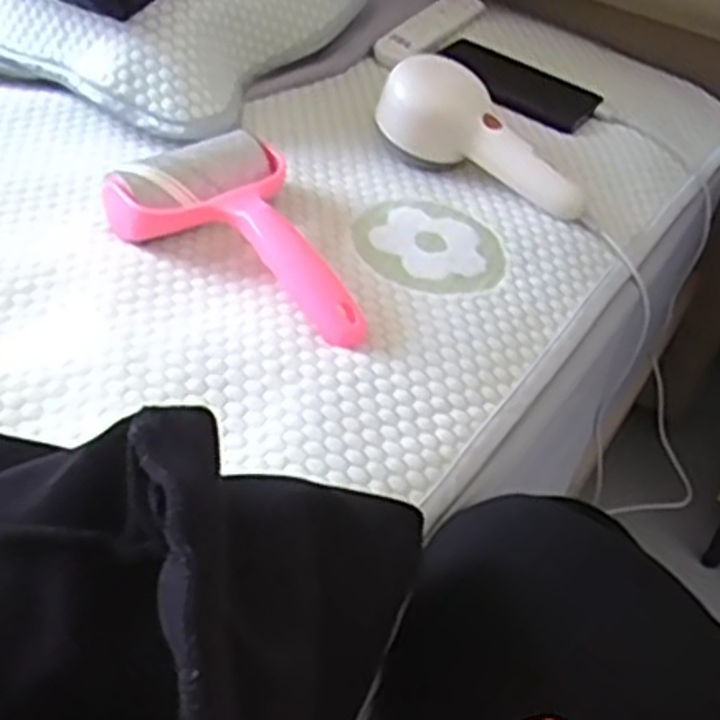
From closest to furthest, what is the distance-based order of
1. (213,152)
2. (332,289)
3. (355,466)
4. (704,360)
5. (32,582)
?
(32,582) → (355,466) → (332,289) → (213,152) → (704,360)

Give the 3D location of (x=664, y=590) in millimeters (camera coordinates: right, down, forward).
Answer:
(146, 111, 446)

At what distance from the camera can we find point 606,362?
0.703 metres

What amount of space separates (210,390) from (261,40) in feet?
1.235

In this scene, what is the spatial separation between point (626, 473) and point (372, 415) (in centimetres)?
73.1

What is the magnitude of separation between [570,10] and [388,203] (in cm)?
40.0

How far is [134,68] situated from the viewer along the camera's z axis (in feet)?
2.272

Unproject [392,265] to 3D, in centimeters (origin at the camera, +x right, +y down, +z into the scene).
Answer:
(2.1, -6.2, 61.5)

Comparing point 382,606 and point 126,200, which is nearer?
point 382,606

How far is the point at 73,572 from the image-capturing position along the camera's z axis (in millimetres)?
301

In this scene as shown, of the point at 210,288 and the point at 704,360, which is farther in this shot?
the point at 704,360

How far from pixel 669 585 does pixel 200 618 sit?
0.302 metres

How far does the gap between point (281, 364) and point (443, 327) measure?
10.7cm

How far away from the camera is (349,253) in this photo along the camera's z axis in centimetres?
61.7

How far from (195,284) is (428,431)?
178 mm

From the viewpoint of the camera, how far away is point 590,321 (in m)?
0.636

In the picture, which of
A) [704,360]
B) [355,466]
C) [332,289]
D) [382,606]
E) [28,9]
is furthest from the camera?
[704,360]

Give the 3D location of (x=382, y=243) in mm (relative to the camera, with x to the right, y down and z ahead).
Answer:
(15, -78, 631)

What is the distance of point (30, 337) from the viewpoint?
53.1 centimetres

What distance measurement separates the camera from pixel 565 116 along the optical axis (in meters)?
0.794

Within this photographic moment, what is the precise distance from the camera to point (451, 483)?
0.493 m

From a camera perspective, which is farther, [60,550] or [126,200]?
[126,200]

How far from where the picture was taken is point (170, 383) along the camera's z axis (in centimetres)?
51.1
